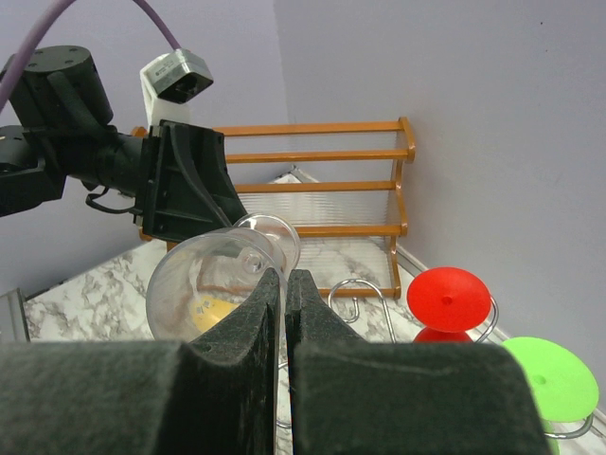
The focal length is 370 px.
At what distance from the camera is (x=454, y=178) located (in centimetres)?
63.3

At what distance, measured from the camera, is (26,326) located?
2.480 ft

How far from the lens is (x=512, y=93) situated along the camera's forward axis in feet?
1.60

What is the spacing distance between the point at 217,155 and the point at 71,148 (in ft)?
0.43

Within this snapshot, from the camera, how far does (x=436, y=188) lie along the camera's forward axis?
67.9 cm

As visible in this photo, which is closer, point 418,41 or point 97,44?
point 418,41

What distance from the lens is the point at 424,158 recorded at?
2.192 feet

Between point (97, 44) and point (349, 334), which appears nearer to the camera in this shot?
point (349, 334)

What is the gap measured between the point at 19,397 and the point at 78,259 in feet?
3.21

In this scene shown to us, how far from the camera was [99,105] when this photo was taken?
32.3cm

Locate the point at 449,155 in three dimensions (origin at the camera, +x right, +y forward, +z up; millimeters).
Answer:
(242, 622, 123)

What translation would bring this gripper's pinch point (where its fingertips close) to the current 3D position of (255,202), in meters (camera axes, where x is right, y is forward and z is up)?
(-0.116, 0.774, 0.084)

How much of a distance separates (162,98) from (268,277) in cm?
24.6

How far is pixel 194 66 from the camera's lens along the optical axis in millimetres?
307

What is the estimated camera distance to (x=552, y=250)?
540 mm

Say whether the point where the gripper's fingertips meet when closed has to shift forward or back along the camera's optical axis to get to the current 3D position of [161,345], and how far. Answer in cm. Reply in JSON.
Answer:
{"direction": "back", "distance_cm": 11.4}

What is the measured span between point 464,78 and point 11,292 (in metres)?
0.99

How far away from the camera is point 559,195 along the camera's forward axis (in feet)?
1.63

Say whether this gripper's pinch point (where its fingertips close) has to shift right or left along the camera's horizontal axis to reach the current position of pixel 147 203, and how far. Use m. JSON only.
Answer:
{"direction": "left", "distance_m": 0.130}

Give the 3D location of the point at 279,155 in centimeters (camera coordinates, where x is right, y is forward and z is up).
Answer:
(-4.1, 61.0, 12.0)

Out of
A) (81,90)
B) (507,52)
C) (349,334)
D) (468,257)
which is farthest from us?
(468,257)

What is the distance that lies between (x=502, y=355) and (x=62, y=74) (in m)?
0.35

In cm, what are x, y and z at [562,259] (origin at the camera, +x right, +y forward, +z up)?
(37.2, 53.2, -4.3)

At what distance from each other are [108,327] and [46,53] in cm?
58.3

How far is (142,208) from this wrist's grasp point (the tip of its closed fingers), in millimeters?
227

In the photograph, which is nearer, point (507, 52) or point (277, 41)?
point (507, 52)

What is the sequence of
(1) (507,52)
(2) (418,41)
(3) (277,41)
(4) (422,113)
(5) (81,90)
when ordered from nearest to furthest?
(5) (81,90), (1) (507,52), (2) (418,41), (4) (422,113), (3) (277,41)
